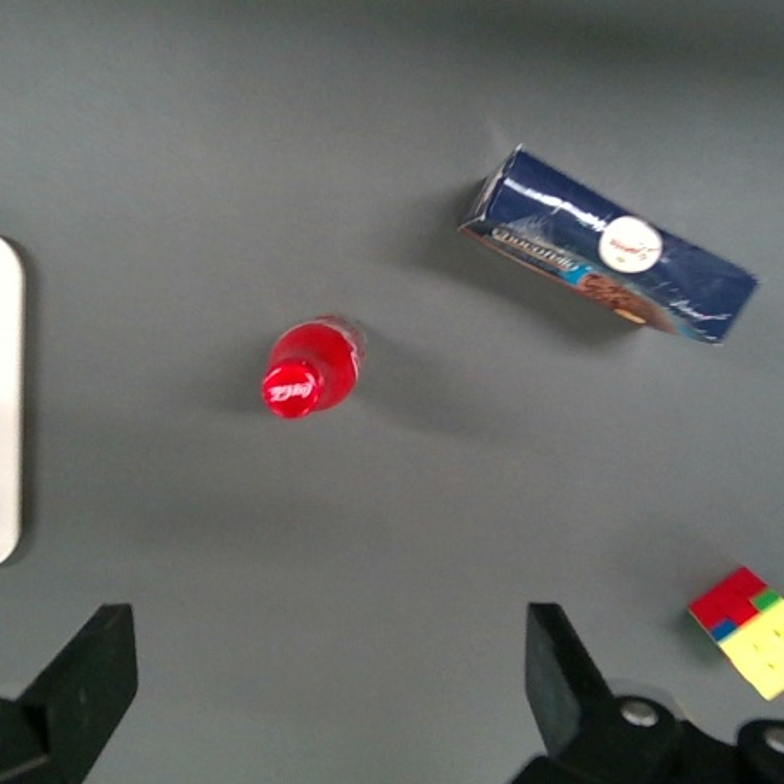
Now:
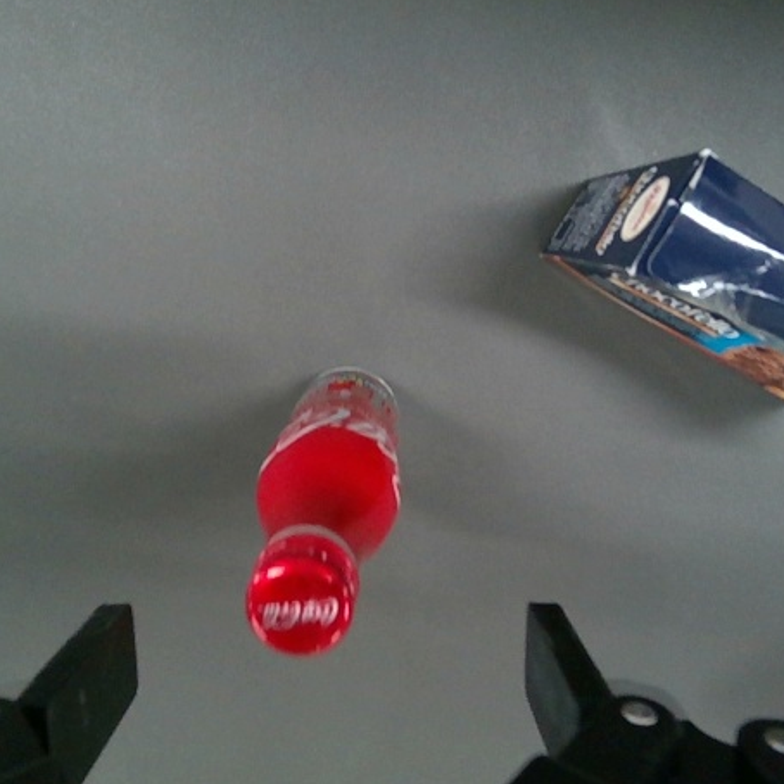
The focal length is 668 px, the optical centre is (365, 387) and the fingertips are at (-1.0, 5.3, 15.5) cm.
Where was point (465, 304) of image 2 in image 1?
[407, 266]
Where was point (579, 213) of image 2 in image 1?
[477, 198]
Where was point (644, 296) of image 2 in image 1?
[516, 245]
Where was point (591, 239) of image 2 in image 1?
[480, 211]
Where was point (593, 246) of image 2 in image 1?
[475, 212]
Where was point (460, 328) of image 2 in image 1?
[405, 283]
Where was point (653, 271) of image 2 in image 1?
[492, 217]
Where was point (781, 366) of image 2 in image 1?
[609, 288]
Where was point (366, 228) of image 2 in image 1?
[338, 216]
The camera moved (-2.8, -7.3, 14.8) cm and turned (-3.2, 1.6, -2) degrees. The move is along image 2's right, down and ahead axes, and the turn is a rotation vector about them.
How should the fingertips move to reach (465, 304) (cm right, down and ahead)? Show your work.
Match in image 1: (407, 266)
Lens distortion: small
Corrected for the turn = (407, 266) rotated by (3.2, -1.6, 2) degrees = (394, 228)
Disparity in y = 228 - 304 = -76 px
Pixels from centre = 228 - 387 = -159 px
Depth = (focal length · move down - pixels from centre · move ahead) / disparity = (668 · (-7.3) - (-159) · 14.8) / (-76) = (-4876.4 - (-2353.2)) / (-76) = -2523.2 / (-76) = 33.2 cm
Right of the camera = (x - centre x) · depth / focal length = (465 - 365) · 33.2 / 668 = 5.0 cm
Down from the camera = (y - centre y) · depth / focal length = (304 - 387) · 33.2 / 668 = -4.1 cm
Offset = (right, down, depth) - fingertips = (5.0, -4.1, 33.2) - (-1.0, 5.3, 15.5) = (6.0, -9.4, 17.7) cm
Between the fingers? no
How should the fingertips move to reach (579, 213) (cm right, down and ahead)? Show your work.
Match in image 1: (477, 198)
Lens distortion: small
Corrected for the turn = (477, 198) rotated by (3.2, -1.6, 2) degrees = (467, 162)
Disparity in x = 467 - 579 = -112 px
Pixels from centre = 467 - 365 = 102 px
Depth = (focal length · move right - pixels from centre · move ahead) / disparity = (668 · (-2.8) - 102 · 14.8) / (-112) = (-1870.4 - 1509.6) / (-112) = -3380 / (-112) = 30.2 cm
Right of the camera = (x - centre x) · depth / focal length = (579 - 365) · 30.2 / 668 = 9.7 cm
Down from the camera = (y - centre y) · depth / focal length = (213 - 387) · 30.2 / 668 = -7.9 cm
Offset = (right, down, depth) - fingertips = (9.7, -7.9, 30.2) - (-1.0, 5.3, 15.5) = (10.7, -13.2, 14.7) cm
Between the fingers? no
